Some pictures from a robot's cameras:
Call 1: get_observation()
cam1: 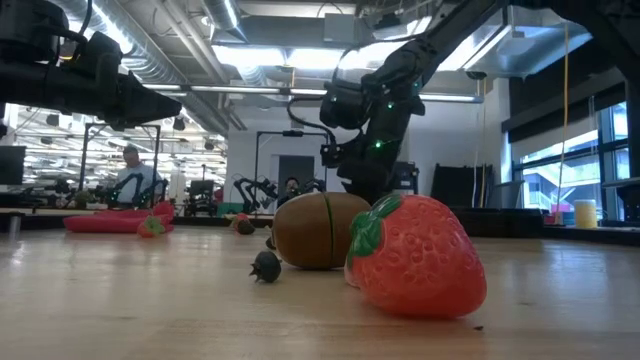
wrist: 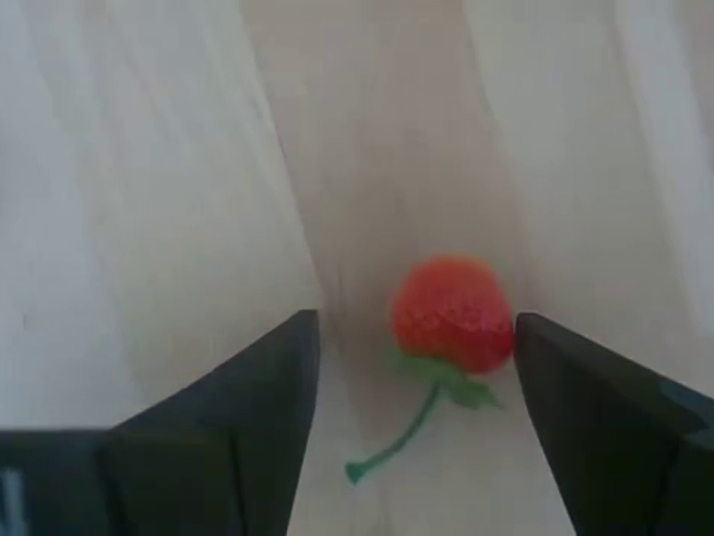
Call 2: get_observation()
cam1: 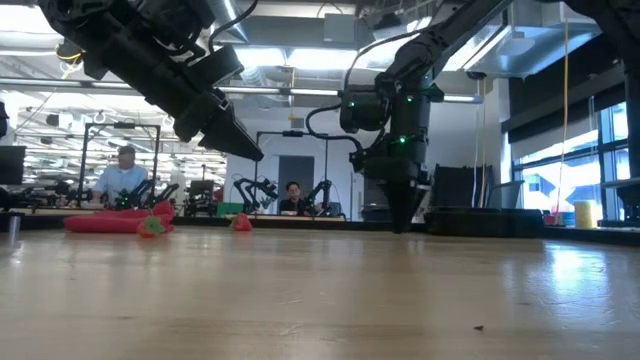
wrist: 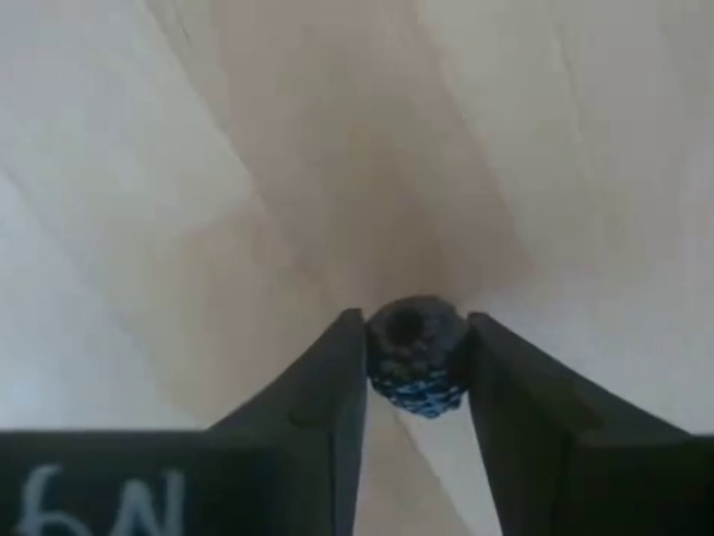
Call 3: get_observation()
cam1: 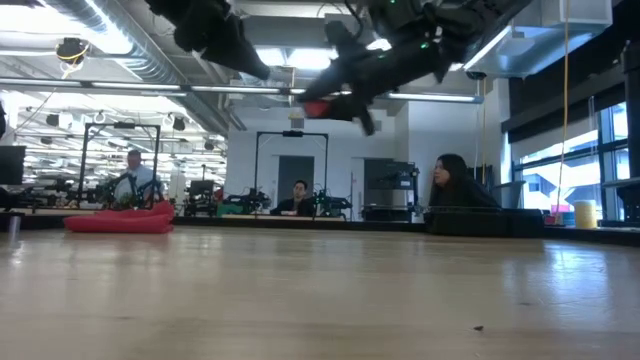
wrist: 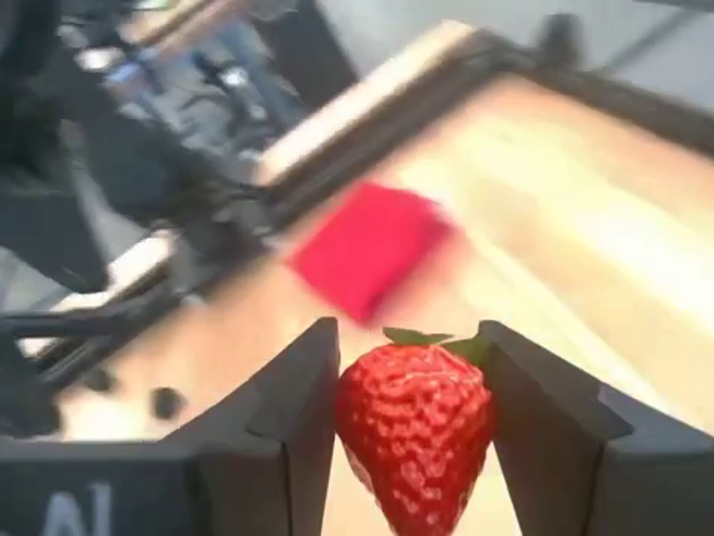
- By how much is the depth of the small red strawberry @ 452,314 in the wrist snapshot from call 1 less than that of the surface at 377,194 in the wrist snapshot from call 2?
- 20 mm
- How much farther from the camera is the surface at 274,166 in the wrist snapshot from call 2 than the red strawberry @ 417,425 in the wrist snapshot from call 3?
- 40 mm
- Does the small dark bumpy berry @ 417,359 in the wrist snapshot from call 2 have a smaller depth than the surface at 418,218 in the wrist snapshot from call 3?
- yes
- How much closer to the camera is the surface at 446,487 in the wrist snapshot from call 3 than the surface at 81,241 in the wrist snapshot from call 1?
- 34 mm
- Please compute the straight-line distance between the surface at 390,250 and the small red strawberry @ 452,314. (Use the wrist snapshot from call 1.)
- 22 mm
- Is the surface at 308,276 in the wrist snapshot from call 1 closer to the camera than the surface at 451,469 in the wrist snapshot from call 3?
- no
